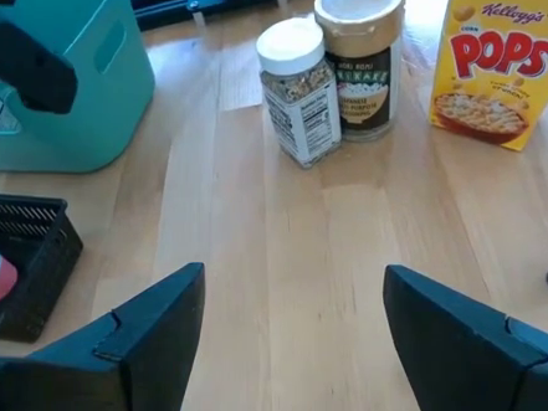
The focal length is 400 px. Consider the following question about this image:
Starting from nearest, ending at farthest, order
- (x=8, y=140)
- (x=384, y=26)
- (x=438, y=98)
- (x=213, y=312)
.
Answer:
(x=384, y=26) < (x=213, y=312) < (x=438, y=98) < (x=8, y=140)

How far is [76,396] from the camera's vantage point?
45mm

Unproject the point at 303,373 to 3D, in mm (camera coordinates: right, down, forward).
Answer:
(18, 105, 250)

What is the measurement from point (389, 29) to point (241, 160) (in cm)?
16.1

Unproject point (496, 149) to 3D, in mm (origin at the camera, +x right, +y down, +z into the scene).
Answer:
(171, -43, 316)

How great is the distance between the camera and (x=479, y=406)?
0.068 meters

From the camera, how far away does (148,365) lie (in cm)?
6.6

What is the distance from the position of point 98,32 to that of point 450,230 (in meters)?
0.319

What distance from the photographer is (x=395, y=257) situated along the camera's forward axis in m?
0.282

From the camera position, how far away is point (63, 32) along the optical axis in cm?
45.0

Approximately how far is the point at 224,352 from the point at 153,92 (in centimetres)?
30.2

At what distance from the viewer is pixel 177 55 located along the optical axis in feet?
1.581

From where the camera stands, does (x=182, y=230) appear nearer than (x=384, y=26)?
No

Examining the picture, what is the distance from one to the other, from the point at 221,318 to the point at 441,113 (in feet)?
0.760

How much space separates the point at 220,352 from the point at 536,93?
269 mm

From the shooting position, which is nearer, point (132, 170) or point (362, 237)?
point (362, 237)

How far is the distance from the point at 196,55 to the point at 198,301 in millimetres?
434

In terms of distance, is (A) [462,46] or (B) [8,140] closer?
(A) [462,46]

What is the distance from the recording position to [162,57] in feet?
1.594

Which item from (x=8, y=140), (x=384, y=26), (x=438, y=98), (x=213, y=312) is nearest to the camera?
(x=384, y=26)

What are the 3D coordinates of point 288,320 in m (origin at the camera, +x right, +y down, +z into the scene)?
(0.010, 0.078, 0.271)

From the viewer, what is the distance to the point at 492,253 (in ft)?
0.886

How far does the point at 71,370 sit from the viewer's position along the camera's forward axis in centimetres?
4.4
